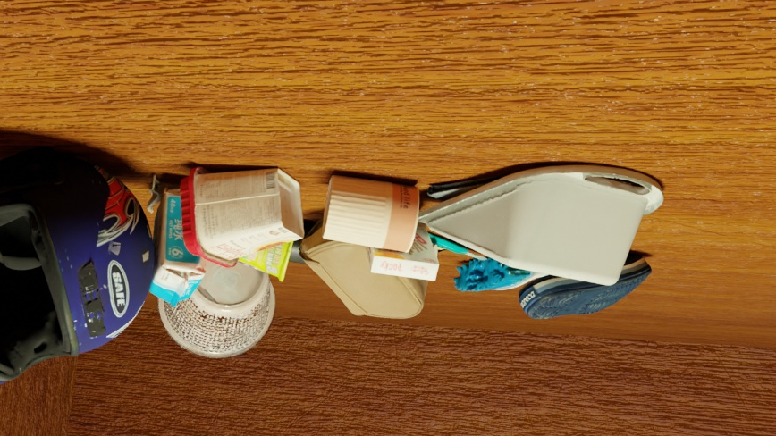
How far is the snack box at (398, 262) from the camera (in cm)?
107.5
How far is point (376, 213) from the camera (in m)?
0.97
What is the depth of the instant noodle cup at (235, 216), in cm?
101.4
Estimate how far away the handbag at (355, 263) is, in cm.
124.0
